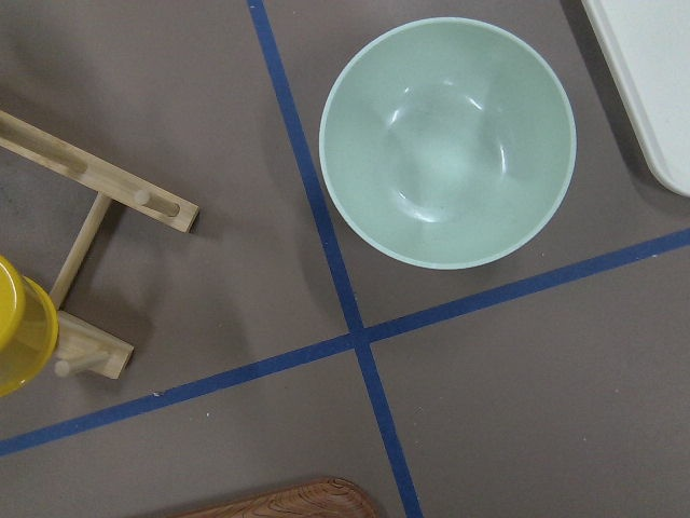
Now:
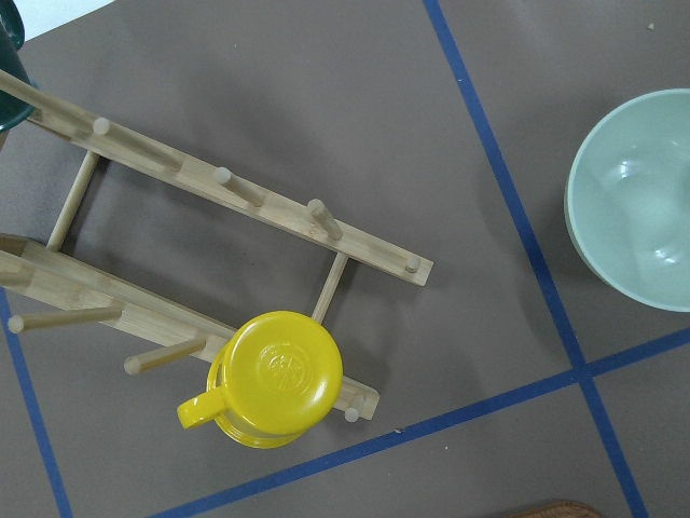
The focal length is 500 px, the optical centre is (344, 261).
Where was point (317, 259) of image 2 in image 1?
[85, 200]
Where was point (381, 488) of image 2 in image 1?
[134, 456]
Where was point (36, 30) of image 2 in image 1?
out of view
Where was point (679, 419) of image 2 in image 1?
[457, 393]
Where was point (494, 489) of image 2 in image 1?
[256, 461]
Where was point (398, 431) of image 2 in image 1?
[156, 394]
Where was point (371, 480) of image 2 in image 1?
[124, 447]
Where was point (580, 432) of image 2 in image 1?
[352, 402]
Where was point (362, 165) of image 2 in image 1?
[138, 95]
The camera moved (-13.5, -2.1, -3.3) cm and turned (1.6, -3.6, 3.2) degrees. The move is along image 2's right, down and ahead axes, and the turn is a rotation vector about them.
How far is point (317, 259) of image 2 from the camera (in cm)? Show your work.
Match in image 1: (85, 200)
Lens distortion: small
Corrected for the turn = (85, 200) rotated by (-1.6, 3.6, -3.2) degrees = (122, 229)
Parallax in x = 122 - 317 = -195 px
Pixels from centre = 122 - 344 = -222 px
Depth = (focal length * move right - pixels from centre * move ahead) / parallax = (500 * (-13.5) - (-222) * (-3.3)) / (-195) = (-6750 - 732.6) / (-195) = -7482.6 / (-195) = 38.4 cm
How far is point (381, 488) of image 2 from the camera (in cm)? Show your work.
Match in image 1: (134, 456)
Lens distortion: small
Corrected for the turn = (134, 456) rotated by (-1.6, 3.6, -3.2) degrees = (179, 478)
Parallax in x = 179 - 381 = -202 px
Pixels from centre = 179 - 344 = -165 px
Depth = (focal length * move right - pixels from centre * move ahead) / parallax = (500 * (-13.5) - (-165) * (-3.3)) / (-202) = (-6750 - 544.5) / (-202) = -7294.5 / (-202) = 36.1 cm
